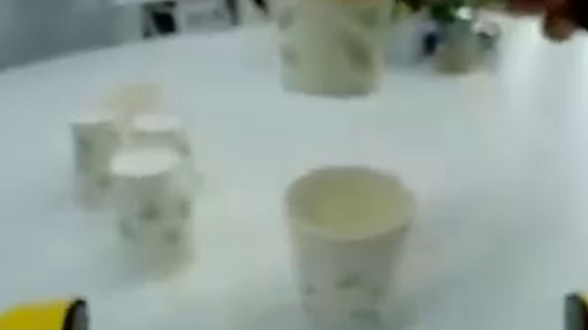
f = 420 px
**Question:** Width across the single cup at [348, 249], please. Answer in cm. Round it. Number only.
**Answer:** 6

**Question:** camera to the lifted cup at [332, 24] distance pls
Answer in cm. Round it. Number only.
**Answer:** 19

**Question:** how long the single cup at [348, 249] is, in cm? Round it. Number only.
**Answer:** 9

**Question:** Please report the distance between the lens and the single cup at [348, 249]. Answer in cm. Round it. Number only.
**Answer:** 20

